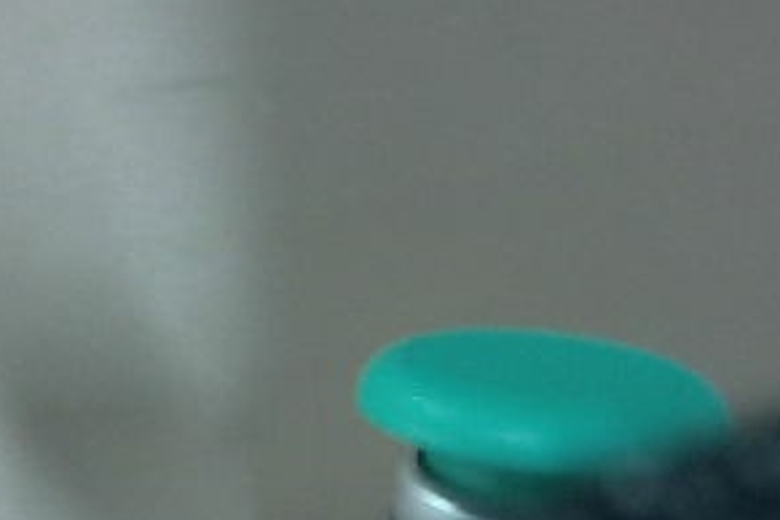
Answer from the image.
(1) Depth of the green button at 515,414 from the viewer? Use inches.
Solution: Close to 5.5 in.
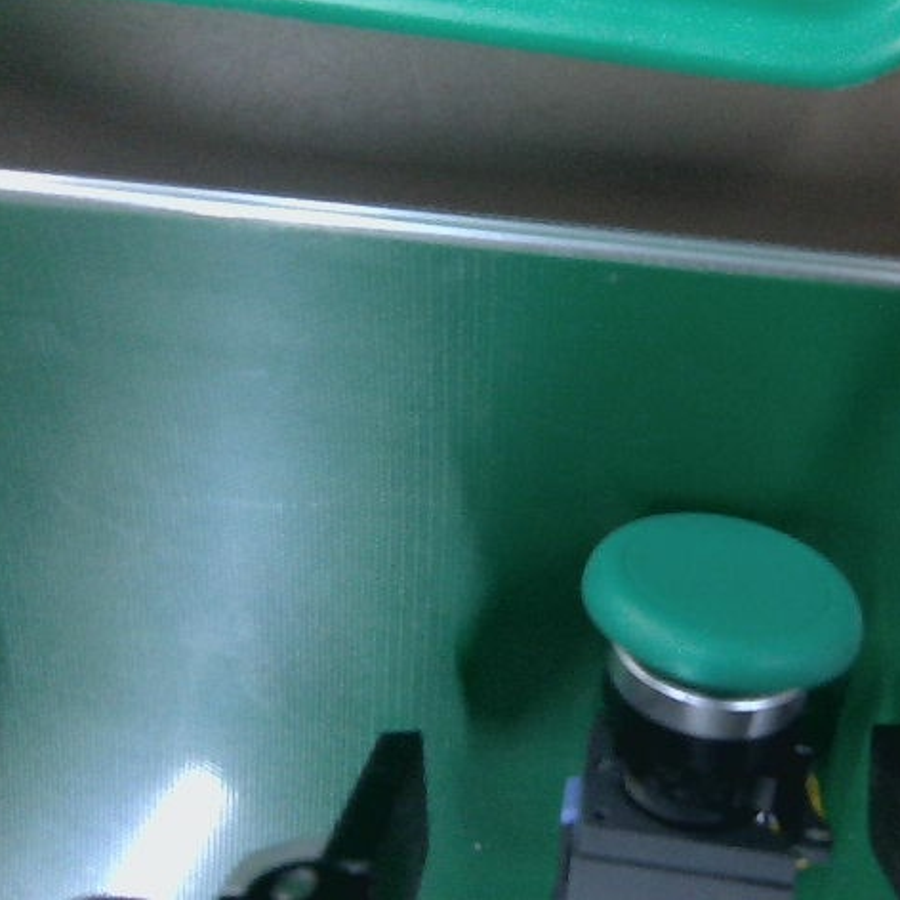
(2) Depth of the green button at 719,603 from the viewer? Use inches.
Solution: Close to 4.9 in.
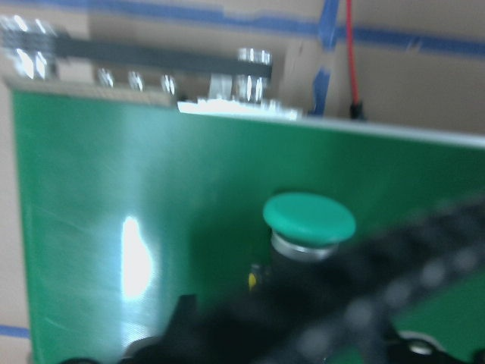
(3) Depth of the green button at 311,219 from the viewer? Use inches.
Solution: Close to 6.3 in.
